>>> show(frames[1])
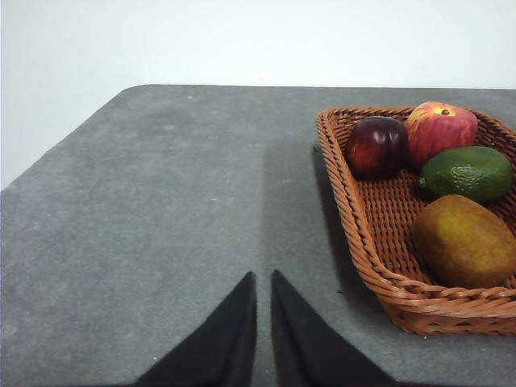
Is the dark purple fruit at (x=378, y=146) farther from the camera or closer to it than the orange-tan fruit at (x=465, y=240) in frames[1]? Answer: Farther.
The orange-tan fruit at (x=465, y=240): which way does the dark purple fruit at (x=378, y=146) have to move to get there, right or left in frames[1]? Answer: Right.
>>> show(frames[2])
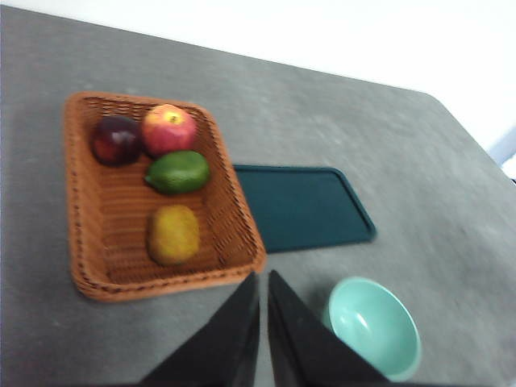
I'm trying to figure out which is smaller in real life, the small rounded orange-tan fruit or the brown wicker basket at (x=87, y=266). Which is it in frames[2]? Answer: The small rounded orange-tan fruit.
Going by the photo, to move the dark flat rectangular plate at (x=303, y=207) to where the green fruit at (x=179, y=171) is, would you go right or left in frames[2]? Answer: Left.
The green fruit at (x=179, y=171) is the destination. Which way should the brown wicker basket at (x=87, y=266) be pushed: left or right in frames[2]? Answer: Right.
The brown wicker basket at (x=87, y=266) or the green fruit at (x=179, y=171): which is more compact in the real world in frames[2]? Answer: The green fruit.
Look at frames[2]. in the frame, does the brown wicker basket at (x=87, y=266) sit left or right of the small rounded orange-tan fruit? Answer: Left.
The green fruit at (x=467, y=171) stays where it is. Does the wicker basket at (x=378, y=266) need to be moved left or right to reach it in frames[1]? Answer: Right.
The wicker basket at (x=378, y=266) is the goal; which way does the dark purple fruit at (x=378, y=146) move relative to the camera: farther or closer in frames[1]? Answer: Closer.
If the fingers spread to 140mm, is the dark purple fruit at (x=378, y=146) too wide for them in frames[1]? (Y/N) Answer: N.
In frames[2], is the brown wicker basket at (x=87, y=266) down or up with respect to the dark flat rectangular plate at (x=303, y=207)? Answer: Down.
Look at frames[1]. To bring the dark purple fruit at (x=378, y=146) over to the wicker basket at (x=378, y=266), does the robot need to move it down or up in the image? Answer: Down.
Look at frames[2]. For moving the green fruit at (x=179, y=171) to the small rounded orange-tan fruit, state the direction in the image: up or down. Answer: Down.
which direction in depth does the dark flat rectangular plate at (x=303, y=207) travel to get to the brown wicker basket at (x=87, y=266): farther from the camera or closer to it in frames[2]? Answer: Closer.
